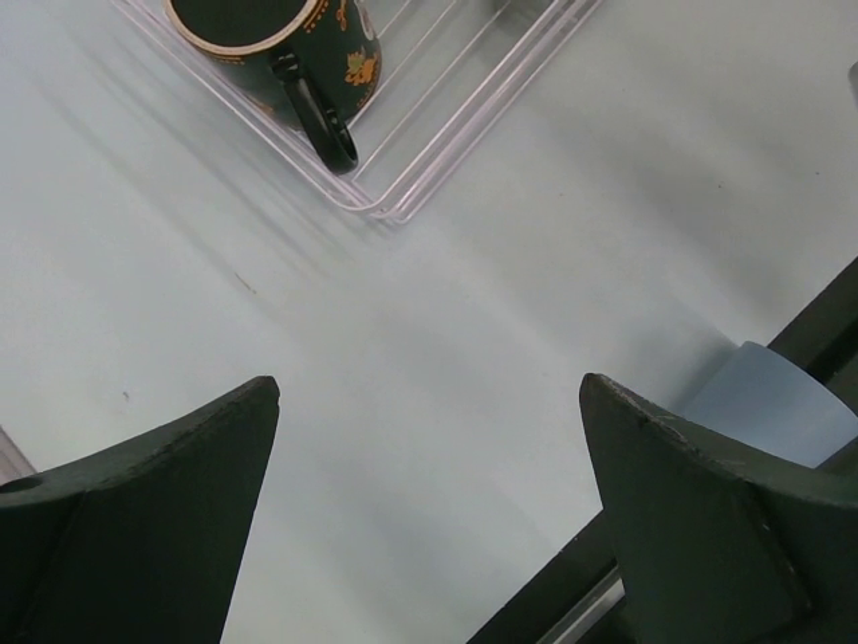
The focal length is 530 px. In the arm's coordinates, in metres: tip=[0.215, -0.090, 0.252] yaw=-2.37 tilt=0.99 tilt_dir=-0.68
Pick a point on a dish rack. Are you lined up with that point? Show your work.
Dish rack: at (460, 57)
Where the gripper would land if it went straight down: (490, 382)
Gap right in the image ≈ -0.018 m
Gap up in the image ≈ 0.250 m
Image right, in the arm's axes = (cos(yaw), sin(yaw)) = (cos(-2.37), sin(-2.37)) = (-0.717, -0.697)
Image up, in the arm's axes = (-sin(yaw), cos(yaw)) = (0.697, -0.717)
Move = gap right · image right + gap up · image up = -0.018 · (-0.717, -0.697) + 0.250 · (0.697, -0.717) = (0.187, -0.167) m
Goal = tip + move = (0.215, -0.090) + (0.187, -0.167) = (0.402, -0.257) m
Distance to move = √(0.187² + (-0.167)²) = 0.251 m
Lined up (within 0.02 m)? 0.251 ≥ 0.02, so no
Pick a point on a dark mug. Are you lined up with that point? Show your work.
Dark mug: at (304, 57)
Where the gripper would land if it went straight down: (490, 382)
Gap right in the image ≈ -0.099 m
Gap up in the image ≈ 0.194 m
Image right, in the arm's axes = (cos(yaw), sin(yaw)) = (cos(-2.37), sin(-2.37)) = (-0.717, -0.697)
Image up, in the arm's axes = (-sin(yaw), cos(yaw)) = (0.697, -0.717)
Move = gap right · image right + gap up · image up = -0.099 · (-0.717, -0.697) + 0.194 · (0.697, -0.717) = (0.206, -0.070) m
Goal = tip + move = (0.215, -0.090) + (0.206, -0.070) = (0.421, -0.160) m
Distance to move = √(0.206² + (-0.070)²) = 0.218 m
Lined up (within 0.02 m)? 0.218 ≥ 0.02, so no
